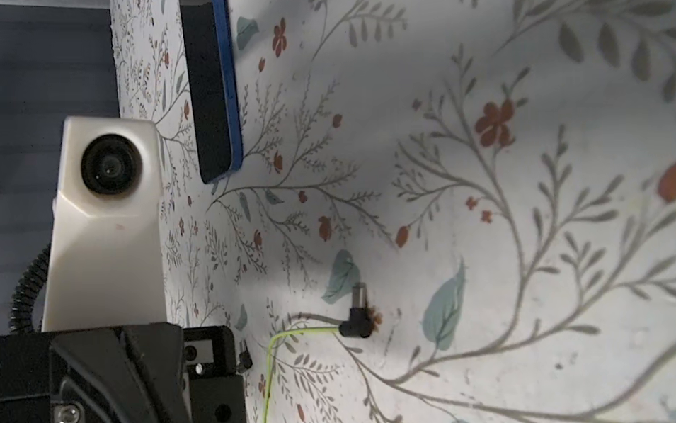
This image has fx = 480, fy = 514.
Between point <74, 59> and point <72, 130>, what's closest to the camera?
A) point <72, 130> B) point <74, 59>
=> A) point <72, 130>
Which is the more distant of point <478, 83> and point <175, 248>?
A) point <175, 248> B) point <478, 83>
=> A) point <175, 248>
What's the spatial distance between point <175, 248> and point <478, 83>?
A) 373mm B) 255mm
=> A) 373mm
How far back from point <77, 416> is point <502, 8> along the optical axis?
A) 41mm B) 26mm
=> A) 41mm
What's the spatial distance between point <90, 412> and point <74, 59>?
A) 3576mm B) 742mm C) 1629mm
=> B) 742mm
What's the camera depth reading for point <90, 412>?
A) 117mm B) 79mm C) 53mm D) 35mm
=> A) 117mm
